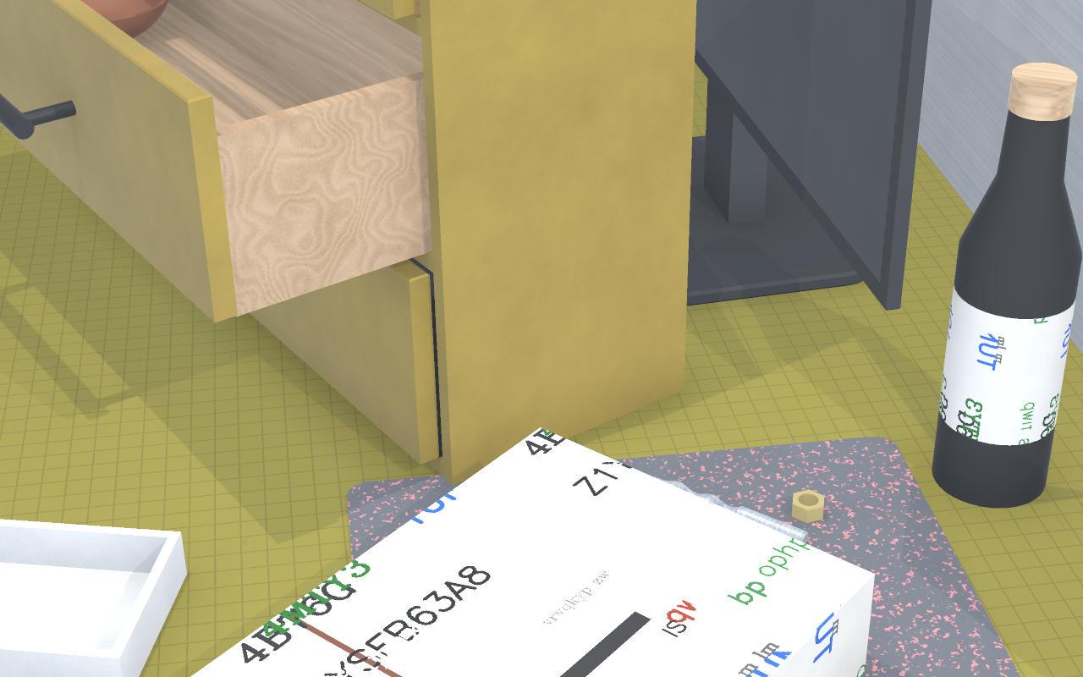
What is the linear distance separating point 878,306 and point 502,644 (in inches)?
17.71

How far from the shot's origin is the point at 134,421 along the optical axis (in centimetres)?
103.5

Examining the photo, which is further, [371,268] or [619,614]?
[371,268]

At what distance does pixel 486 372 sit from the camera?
954mm

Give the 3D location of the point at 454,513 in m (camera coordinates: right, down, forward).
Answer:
(-0.041, 0.082, 0.854)

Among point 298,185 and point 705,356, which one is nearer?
point 298,185

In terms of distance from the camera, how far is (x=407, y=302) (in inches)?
36.38

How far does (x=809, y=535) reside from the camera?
36.76 inches

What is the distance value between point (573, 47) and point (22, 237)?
0.499 m

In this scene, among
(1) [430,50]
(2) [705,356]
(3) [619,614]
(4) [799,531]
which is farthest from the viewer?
(2) [705,356]

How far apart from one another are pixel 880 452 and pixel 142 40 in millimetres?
529

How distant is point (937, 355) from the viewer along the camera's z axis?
3.554 feet

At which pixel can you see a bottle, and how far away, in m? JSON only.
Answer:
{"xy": [1012, 307], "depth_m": 0.892}

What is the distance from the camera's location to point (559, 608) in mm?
794

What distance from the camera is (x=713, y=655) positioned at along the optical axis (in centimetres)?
76.7

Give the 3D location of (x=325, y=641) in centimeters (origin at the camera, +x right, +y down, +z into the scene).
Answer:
(-9.2, 12.9, 77.8)

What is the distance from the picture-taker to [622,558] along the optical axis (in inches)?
32.40

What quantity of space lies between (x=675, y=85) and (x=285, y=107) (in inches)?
9.79
